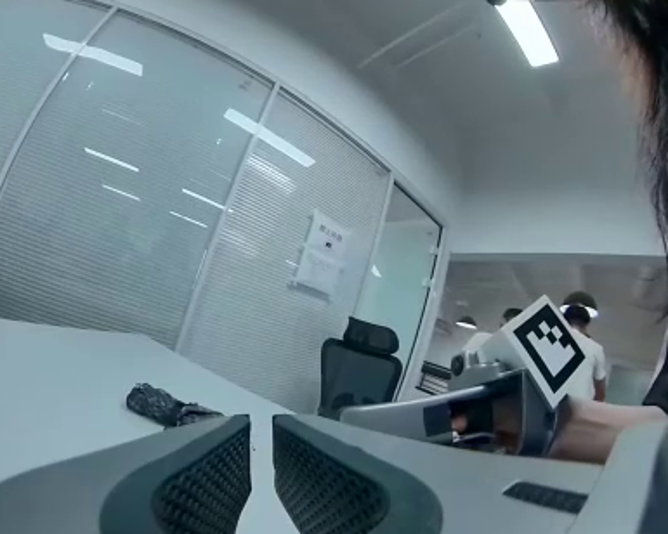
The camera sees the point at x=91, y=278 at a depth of 0.82 metres.
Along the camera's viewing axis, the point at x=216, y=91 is 1.20 metres out.
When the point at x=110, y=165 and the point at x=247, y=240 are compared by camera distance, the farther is the point at x=247, y=240.
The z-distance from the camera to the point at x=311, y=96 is 1.62 metres.
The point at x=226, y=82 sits 1.24 metres from the camera.
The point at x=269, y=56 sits 1.43 metres from the camera.
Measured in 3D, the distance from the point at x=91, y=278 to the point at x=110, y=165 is 0.53 metres.
